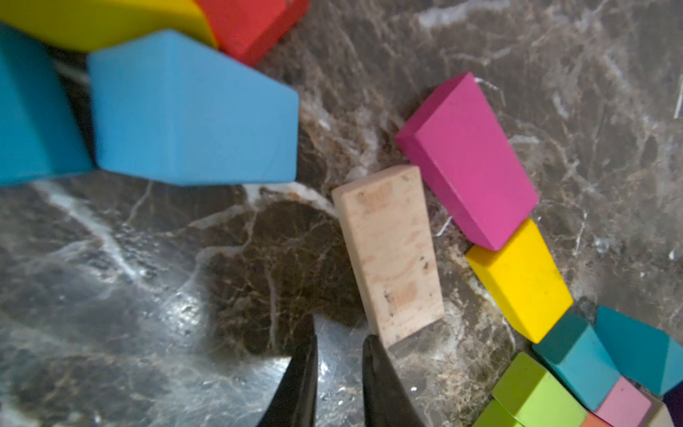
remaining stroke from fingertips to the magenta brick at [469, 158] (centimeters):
2.3
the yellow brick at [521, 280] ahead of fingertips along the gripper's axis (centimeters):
2.0
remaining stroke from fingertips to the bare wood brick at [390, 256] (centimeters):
0.7
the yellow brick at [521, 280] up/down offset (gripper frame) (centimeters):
up 1.4
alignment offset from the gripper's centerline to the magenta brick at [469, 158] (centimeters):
right 4.7 and up 6.6
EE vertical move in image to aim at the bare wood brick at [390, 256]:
up
